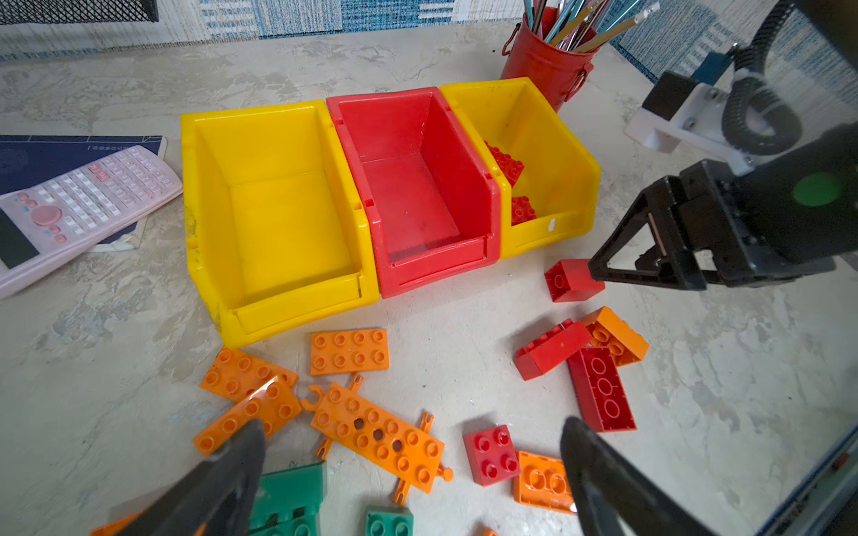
Aligning with the pencil cup. Lateral correction? Vertical correction? Tell me briefly.
Answer:
Approximately 0.173 m right and 0.115 m up.
How far is the orange plate at pixel (344, 350) from where the picture was taken? Answer in a sentence.
Answer:
It's about 0.250 m away.
What's the remaining forward stroke to the pencil cup? Tell me briefly.
Answer:
About 0.336 m, forward only.
side-to-side offset of the orange plate at pixel (344, 350) from fingertips
Tell me briefly.
Answer:
Roughly 0.055 m left.
